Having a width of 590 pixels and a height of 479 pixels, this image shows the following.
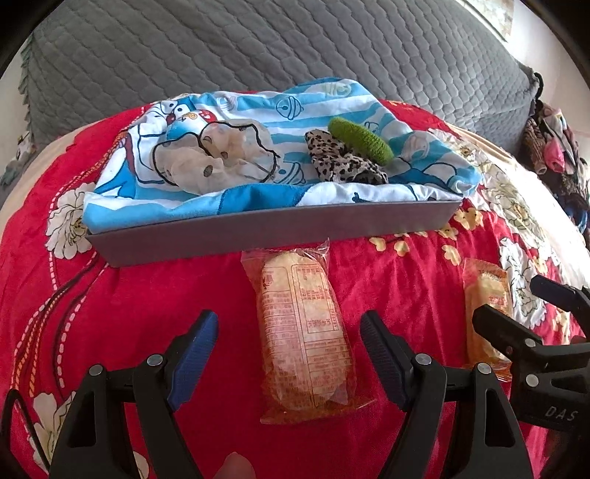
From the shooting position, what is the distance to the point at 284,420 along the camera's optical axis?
3.60 inches

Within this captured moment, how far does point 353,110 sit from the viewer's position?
263 millimetres

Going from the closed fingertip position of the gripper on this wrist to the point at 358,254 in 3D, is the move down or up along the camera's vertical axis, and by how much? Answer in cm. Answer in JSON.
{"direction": "up", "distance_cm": 3.4}

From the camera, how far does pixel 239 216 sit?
126mm

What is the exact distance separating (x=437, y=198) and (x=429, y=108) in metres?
0.636

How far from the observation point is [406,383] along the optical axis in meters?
0.062

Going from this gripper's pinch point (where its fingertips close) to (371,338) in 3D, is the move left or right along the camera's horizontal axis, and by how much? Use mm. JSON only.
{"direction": "right", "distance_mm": 38}

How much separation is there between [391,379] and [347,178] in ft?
0.468

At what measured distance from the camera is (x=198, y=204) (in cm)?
11.8

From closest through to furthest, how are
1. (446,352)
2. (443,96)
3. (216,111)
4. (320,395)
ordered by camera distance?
(320,395), (446,352), (216,111), (443,96)

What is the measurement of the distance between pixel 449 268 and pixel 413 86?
0.630 meters

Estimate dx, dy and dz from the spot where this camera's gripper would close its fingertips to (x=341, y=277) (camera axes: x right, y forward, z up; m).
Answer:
(0.032, 0.015, 0.019)

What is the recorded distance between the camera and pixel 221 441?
84mm

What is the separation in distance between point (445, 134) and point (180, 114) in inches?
17.60

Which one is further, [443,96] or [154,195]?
[443,96]

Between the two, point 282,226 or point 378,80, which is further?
point 378,80

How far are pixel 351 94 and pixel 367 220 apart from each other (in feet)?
0.718

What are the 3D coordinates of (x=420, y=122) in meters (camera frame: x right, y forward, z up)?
(0.250, 0.337, 0.252)

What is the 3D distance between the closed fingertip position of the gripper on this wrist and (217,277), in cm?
5.2

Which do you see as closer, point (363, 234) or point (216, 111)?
point (363, 234)

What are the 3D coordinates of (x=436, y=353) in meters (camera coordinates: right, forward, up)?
(0.091, 0.113, -0.064)

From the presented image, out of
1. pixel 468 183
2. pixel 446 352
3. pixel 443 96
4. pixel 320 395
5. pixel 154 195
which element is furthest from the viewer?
pixel 443 96

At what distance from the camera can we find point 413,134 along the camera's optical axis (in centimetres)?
19.2

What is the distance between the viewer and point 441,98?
0.485 m

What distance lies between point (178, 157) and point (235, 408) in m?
0.170

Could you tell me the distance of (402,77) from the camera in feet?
1.450

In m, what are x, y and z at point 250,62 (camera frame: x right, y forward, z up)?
(-0.090, 0.367, 0.421)
